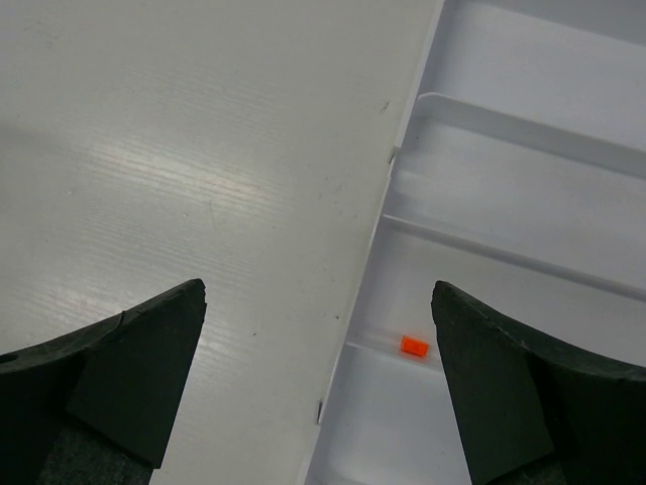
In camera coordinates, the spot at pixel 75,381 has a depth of 0.075 m.
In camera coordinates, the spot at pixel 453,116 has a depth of 0.273 m.
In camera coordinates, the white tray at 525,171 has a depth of 0.270 m.
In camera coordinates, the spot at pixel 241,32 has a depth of 0.287 m.
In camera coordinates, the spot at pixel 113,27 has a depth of 0.291 m.
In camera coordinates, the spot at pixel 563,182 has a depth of 0.268 m.
